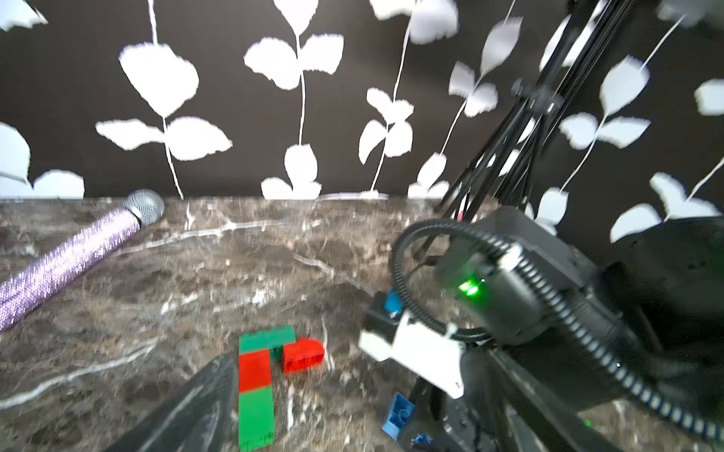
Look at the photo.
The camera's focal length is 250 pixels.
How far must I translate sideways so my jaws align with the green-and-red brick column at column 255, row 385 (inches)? 4.1 inches left
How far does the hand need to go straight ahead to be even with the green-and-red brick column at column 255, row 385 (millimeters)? roughly 100 millimeters
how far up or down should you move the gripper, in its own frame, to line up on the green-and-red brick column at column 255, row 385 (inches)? 6.9 inches down
